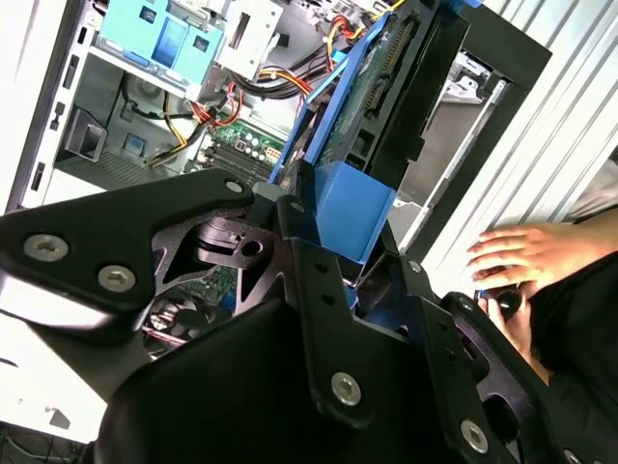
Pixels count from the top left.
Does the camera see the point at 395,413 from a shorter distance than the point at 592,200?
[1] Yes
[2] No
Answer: [1] Yes
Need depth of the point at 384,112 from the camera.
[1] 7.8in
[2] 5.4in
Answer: [2] 5.4in
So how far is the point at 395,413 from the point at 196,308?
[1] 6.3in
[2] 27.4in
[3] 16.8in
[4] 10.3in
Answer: [3] 16.8in
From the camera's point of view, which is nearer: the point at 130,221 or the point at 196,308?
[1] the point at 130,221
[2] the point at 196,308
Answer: [1] the point at 130,221
